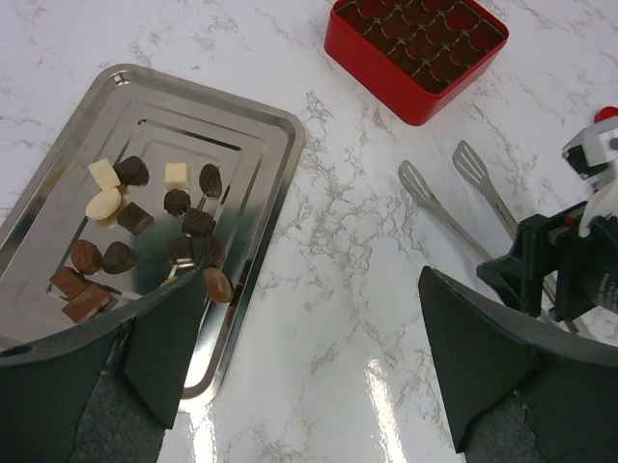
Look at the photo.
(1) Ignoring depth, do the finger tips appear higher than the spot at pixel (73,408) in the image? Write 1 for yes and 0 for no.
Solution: 1.
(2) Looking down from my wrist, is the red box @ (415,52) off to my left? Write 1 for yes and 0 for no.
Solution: 0
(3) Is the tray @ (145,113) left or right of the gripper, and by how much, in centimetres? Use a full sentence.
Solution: I need to move sideways to line up with the tray @ (145,113), and the move is 20.0 cm to the left.
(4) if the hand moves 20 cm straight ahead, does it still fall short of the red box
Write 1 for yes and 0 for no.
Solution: 1
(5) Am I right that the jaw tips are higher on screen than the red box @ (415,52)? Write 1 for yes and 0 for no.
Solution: 0.
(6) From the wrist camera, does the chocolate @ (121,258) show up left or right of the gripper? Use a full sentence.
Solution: In this image, the chocolate @ (121,258) sits on the gripper's left.
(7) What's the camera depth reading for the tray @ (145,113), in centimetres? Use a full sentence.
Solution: From where the picture was taken, the tray @ (145,113) is about 44.9 cm away.
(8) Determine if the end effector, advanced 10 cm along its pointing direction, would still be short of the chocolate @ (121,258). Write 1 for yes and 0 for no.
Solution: 1
